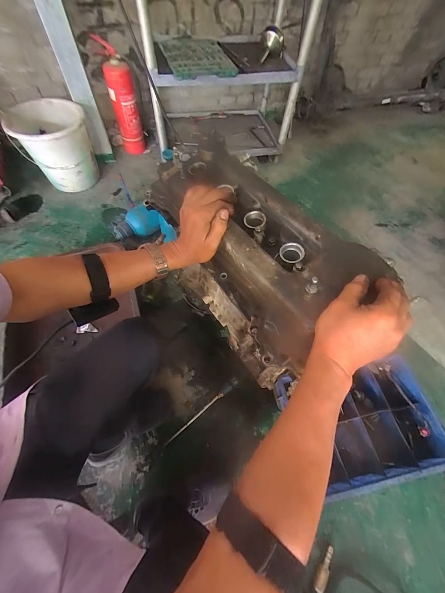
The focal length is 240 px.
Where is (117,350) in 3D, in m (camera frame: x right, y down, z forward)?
(-0.206, 0.107, 0.468)

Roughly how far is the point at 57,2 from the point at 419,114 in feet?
6.630

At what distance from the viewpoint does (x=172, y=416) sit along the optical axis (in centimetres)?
74.9

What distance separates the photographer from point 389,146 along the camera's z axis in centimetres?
152.9

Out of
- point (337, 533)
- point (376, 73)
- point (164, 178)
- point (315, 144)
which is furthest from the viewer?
point (376, 73)

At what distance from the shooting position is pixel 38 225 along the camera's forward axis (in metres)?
1.140

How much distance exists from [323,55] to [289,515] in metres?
2.170

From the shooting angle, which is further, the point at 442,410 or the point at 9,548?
the point at 442,410

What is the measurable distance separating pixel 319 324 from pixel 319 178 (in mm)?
1366

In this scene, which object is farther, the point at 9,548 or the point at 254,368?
the point at 254,368

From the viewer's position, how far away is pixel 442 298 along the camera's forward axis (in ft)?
3.322

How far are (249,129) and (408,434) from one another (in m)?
1.547

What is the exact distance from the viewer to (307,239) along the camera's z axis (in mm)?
371

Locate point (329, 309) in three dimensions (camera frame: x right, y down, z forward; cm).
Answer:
(12.5, 1.5, 28.0)

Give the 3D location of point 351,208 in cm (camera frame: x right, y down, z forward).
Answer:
(67.8, -46.4, 126.1)

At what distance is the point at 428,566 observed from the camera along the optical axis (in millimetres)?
597

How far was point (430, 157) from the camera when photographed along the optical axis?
1472 mm

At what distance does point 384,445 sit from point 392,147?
1.740m

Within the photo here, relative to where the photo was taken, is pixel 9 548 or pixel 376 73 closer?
pixel 9 548

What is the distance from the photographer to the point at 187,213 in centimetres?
37.7

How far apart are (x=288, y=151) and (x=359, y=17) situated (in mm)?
732

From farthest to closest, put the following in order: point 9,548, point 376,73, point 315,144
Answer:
point 376,73 > point 315,144 > point 9,548

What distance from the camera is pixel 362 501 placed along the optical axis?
0.656 metres
